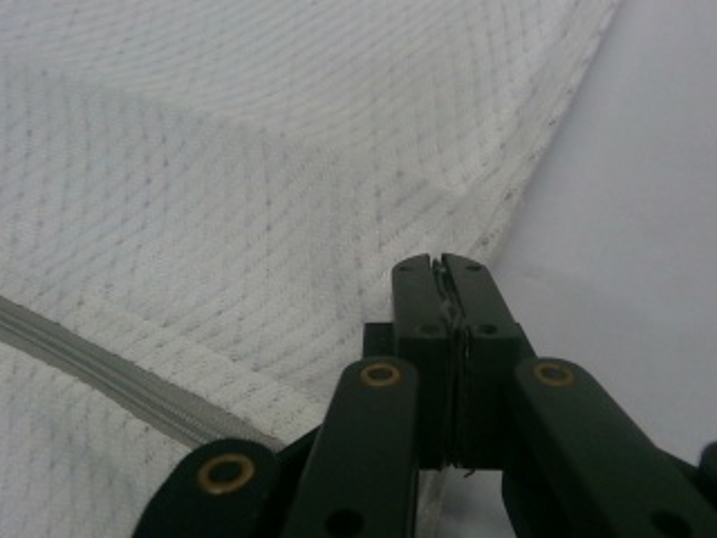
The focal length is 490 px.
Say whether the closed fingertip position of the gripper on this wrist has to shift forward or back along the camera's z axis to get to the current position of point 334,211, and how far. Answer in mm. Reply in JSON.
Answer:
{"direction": "forward", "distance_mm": 50}

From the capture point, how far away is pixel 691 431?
0.11 m

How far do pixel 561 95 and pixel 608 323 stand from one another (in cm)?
7.4

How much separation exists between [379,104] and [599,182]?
7.8 cm

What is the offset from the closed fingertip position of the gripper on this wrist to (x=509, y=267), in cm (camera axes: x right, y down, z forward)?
(2.3, -0.7, 1.6)

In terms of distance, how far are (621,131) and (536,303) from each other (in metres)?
0.06

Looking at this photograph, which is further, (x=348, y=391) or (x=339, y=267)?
(x=339, y=267)

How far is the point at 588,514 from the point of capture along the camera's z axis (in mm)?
49

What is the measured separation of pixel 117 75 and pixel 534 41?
156mm

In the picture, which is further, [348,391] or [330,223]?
[330,223]

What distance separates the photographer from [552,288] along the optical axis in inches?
5.14

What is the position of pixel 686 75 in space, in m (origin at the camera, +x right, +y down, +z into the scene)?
(0.105, -0.062, 0.148)

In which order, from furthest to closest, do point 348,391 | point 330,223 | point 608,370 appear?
point 330,223 → point 608,370 → point 348,391

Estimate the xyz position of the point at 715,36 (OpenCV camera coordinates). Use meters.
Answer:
(0.118, -0.077, 0.151)

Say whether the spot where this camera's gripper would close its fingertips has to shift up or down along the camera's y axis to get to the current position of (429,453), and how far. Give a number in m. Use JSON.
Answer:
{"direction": "down", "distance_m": 0.024}

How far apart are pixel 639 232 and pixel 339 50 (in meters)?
0.12

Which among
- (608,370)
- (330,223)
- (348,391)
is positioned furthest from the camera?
(330,223)

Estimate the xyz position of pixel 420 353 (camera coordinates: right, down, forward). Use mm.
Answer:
(10, 14, 78)

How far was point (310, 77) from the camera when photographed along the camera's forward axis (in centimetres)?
18.1

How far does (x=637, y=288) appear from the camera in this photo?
0.13 m

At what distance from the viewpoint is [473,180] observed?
14.4 centimetres

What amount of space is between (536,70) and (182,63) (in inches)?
5.23

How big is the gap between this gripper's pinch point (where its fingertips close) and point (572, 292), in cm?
4.5

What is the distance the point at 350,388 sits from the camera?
69 mm

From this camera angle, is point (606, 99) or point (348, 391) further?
point (606, 99)

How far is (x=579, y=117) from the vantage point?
0.15m

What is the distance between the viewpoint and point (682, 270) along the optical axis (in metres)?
0.13
